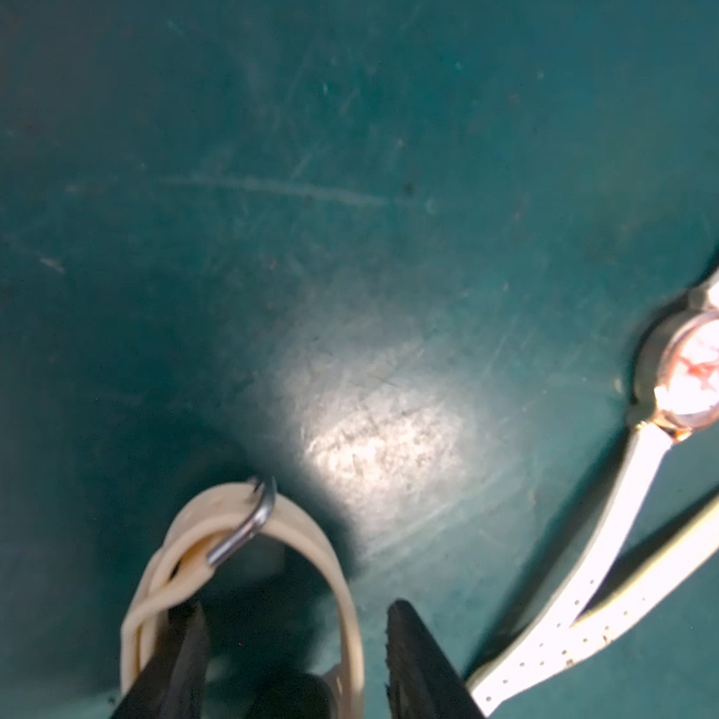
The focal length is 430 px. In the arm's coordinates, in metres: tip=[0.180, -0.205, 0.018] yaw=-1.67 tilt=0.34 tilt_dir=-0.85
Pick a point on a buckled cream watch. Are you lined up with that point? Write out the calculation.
Buckled cream watch: pixel (323, 551)
Going straight down, the gripper lands at: (287, 582)
Offset right in the image ≈ 0.007 m
Offset up in the image ≈ 0.014 m
Image right, in the arm's axes = (cos(yaw), sin(yaw)) = (cos(-1.67), sin(-1.67)) = (-0.099, -0.995)
Image up, in the arm's axes = (-sin(yaw), cos(yaw)) = (0.995, -0.099)
Move = offset right × image right + offset up × image up = 0.007 × (-0.099, -0.995) + 0.014 × (0.995, -0.099) = (0.013, -0.008) m
Goal = tip + move = (0.180, -0.205) + (0.013, -0.008) = (0.193, -0.213) m
Distance to move = √(0.013² + (-0.008)²) = 0.015 m
Lined up (within 0.02 m)? 0.015 < 0.02, so yes
